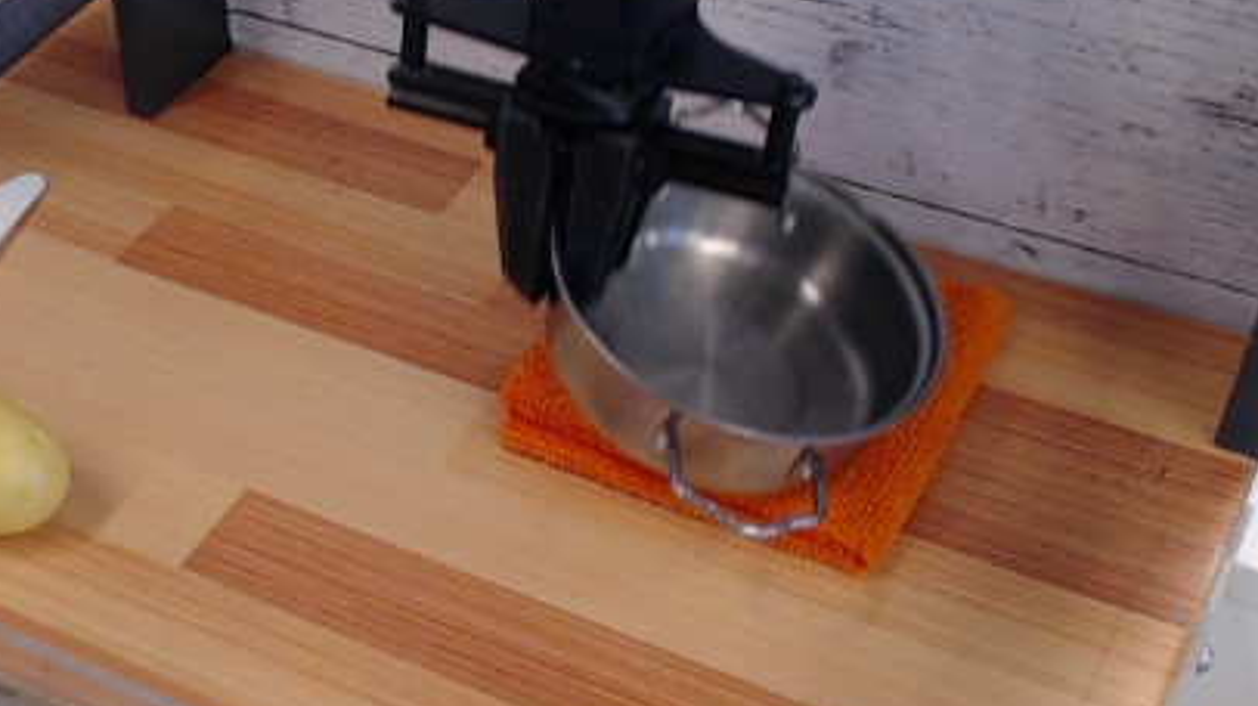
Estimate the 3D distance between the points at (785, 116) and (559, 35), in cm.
5.4
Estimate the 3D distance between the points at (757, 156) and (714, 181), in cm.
1.1
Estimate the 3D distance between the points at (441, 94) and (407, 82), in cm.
0.9
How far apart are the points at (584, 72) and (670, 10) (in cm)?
2.6
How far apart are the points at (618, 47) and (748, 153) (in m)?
0.04
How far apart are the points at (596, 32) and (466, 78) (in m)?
0.04
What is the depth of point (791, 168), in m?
0.43
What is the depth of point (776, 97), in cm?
41.8
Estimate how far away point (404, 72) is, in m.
0.45
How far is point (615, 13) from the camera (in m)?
0.42
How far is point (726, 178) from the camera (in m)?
0.43
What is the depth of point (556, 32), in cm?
42.4
